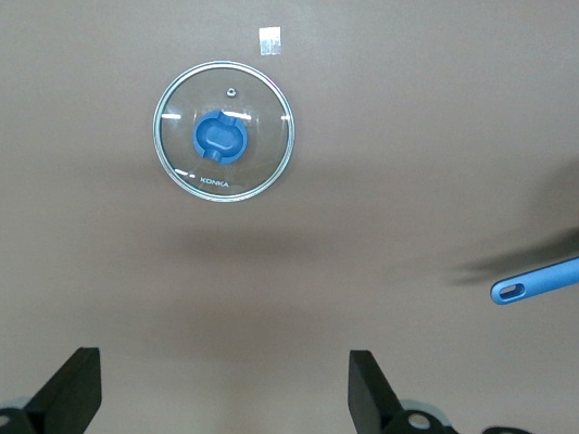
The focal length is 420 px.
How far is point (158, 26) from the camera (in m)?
0.482
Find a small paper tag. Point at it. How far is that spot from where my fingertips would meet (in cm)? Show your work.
Where the fingertips would meet: at (226, 357), depth ≈ 16.4 cm
Small paper tag: at (271, 40), depth ≈ 48.6 cm
Ahead = object depth - fingertip depth = 48.6 - 16.4 = 32.2 cm
Right of the fingertips ≈ 3.1 cm
Down from the fingertips ≈ -24.6 cm
Total distance = √(ahead² + right² + down²) = √(32.2² + 3.1² + (-24.6)²) = 40.6 cm
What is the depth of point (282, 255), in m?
0.556
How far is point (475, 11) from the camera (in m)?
0.477
